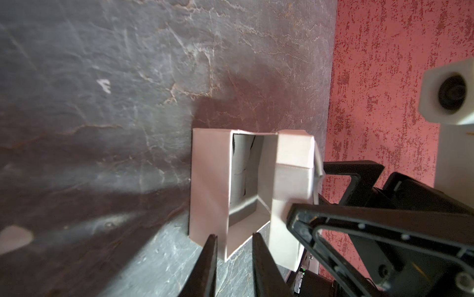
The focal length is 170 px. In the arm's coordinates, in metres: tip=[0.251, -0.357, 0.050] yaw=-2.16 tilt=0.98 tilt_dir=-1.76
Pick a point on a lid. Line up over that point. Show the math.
Lid: pixel (292, 177)
Going straight down, the gripper lands at: (209, 228)
Gap right in the image ≈ 0.020 m
Gap up in the image ≈ 0.035 m
Image right, in the arm's axes = (cos(yaw), sin(yaw)) = (cos(-2.16), sin(-2.16)) = (-0.556, -0.831)
Image up, in the arm's axes = (-sin(yaw), cos(yaw)) = (0.831, -0.556)
Move = gap right · image right + gap up · image up = 0.020 · (-0.556, -0.831) + 0.035 · (0.831, -0.556) = (0.018, -0.036) m
New position = tip + move = (0.251, -0.357) + (0.018, -0.036) = (0.269, -0.393) m
Distance to move = √(0.018² + (-0.036)²) = 0.040 m
Lined up before the move (within 0.02 m)? 0.040 ≥ 0.02, so no
